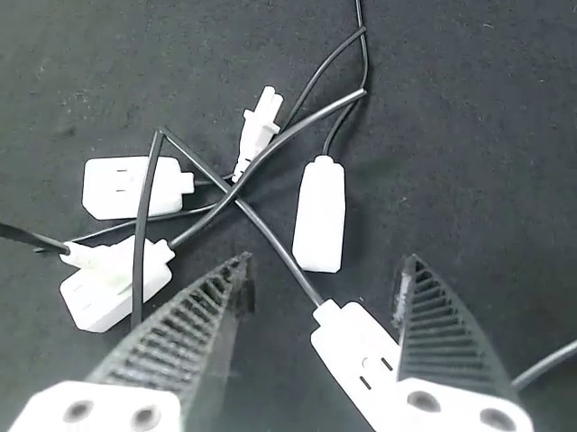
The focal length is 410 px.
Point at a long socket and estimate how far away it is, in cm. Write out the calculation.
Location: (320, 214)
Endpoints: (315, 271), (325, 155)
Size in the image = √((325 - 315)² + (271 - 155)²) = 116 px
Actual size ≈ 5.7 cm
Depth = focal length × actual size / size in the image = 410 × 5.7 / 116 = 20.1 cm
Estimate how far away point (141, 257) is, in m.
0.196
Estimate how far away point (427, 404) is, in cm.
7.7
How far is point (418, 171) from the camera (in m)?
0.210
